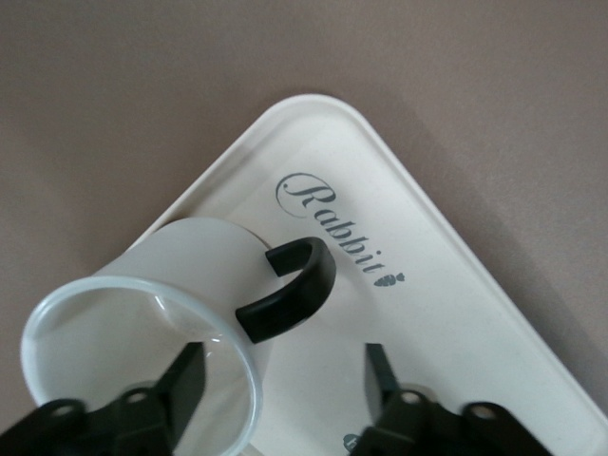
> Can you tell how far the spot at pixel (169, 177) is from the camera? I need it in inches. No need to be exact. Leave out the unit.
8
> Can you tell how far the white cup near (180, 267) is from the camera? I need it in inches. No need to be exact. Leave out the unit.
6
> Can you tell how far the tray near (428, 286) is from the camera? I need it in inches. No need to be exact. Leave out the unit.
8
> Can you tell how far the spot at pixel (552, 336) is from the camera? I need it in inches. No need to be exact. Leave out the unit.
8
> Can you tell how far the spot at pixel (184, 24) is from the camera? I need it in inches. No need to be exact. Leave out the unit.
7
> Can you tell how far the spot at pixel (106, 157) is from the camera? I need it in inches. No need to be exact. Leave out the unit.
8
